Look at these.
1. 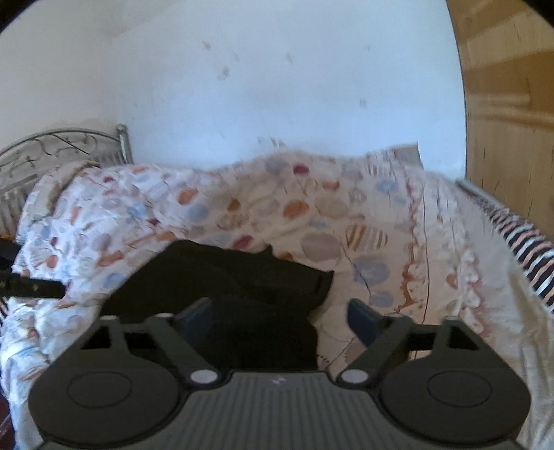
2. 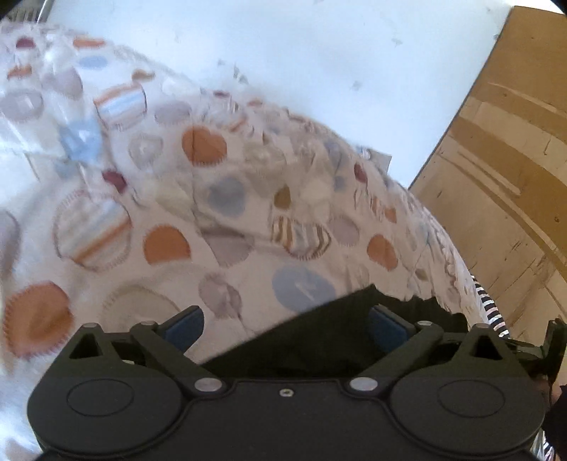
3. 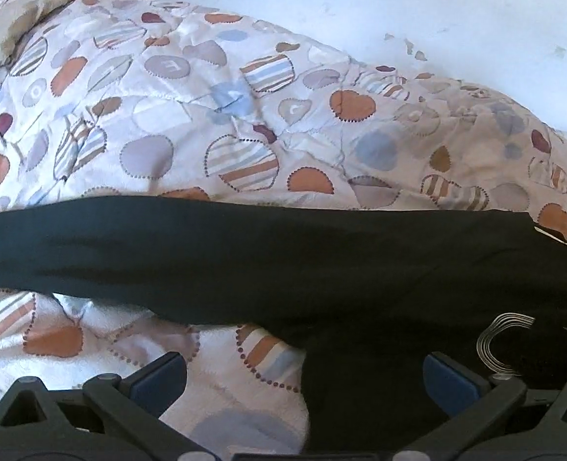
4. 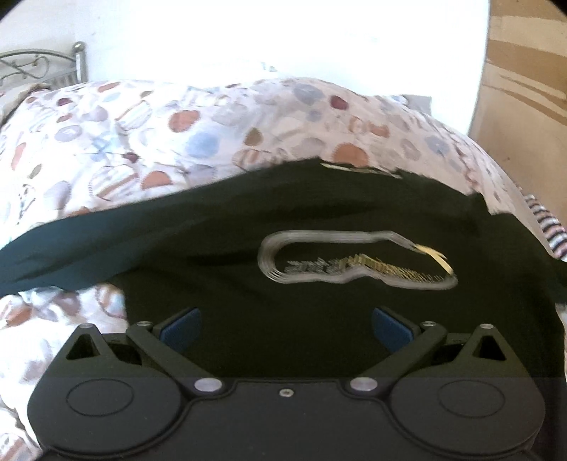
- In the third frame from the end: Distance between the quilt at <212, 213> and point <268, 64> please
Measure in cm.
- Looks like 102.6 centimeters.
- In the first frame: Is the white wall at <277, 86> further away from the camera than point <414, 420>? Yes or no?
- yes
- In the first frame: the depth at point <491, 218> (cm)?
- The depth is 53.7 centimeters.
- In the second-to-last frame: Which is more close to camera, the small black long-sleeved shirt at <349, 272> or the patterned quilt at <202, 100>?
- The small black long-sleeved shirt is closest.
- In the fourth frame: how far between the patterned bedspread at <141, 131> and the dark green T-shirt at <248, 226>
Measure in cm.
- It's about 34.4 centimeters.
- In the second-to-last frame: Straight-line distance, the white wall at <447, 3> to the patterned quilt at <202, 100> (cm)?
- About 110.9 centimeters.
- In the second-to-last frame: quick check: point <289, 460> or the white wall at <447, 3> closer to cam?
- Point <289, 460>, I think.
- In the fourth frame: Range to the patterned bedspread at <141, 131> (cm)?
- I'd estimate 42.3 centimeters.
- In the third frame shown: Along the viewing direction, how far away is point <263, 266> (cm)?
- Looks like 27.2 centimeters.
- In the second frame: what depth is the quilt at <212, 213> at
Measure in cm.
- It's 29.8 centimeters away.
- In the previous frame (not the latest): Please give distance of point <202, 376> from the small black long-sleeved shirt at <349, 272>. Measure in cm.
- I'd say 13.0 centimeters.
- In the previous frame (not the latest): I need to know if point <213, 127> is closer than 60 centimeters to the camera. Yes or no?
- yes
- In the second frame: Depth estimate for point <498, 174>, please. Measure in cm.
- It's about 90.5 centimeters away.
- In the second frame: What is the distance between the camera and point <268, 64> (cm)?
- I'd estimate 98.1 centimeters.
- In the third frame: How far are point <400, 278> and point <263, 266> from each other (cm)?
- Straight line: 10.3 centimeters.
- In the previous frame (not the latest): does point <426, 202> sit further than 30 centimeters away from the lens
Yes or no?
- yes
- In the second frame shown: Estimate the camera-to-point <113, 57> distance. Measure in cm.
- 26.9 centimeters, roughly.
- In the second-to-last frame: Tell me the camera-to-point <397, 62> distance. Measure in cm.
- Roughly 120.7 centimeters.
